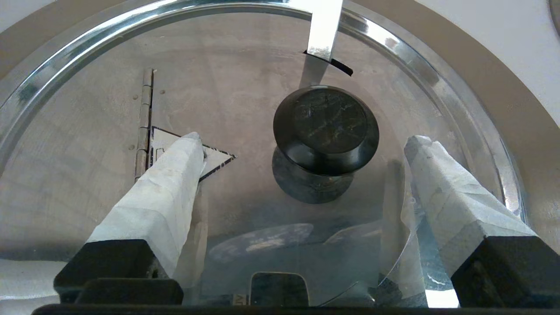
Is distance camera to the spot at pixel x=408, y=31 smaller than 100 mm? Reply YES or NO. NO
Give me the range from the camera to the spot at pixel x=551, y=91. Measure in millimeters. 176 mm
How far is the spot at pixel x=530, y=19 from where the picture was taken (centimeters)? 20.0 cm
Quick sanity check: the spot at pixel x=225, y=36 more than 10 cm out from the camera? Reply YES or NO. YES
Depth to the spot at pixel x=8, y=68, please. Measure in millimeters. 154 mm
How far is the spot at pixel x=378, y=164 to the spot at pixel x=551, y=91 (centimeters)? 14.8 cm
